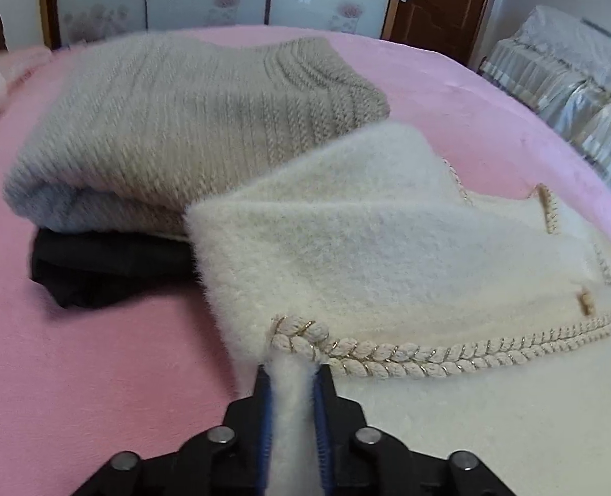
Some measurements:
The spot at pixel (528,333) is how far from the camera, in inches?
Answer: 6.4 inches.
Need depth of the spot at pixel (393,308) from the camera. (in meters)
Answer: 0.152 meters.
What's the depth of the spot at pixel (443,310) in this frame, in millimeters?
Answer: 158 millimeters.
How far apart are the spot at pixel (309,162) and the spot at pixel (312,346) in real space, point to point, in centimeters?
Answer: 9.4 centimeters.
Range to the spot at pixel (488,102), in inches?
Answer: 26.3 inches.
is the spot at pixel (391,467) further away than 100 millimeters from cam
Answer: No.
